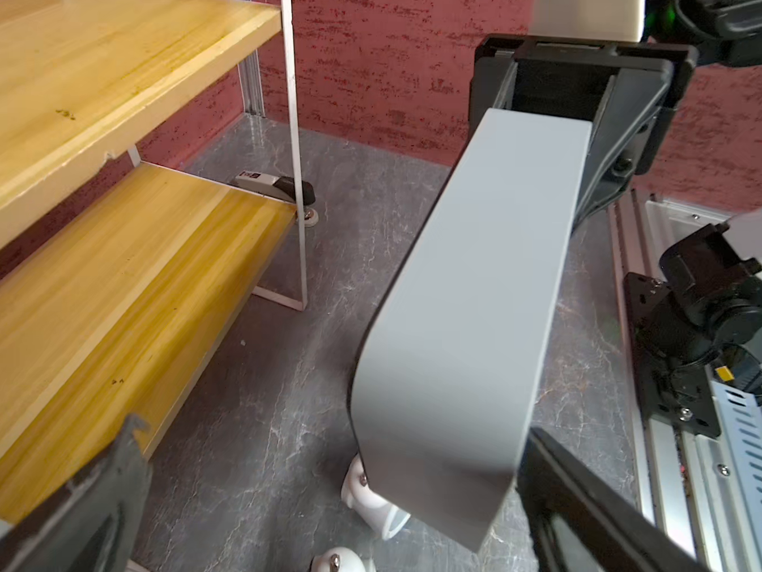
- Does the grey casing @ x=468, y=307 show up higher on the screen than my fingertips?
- Yes.
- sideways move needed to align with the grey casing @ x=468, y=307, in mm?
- 36 mm right.
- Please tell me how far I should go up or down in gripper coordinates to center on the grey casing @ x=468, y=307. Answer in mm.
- 26 mm up.
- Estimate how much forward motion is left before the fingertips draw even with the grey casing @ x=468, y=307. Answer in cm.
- Around 1.9 cm.
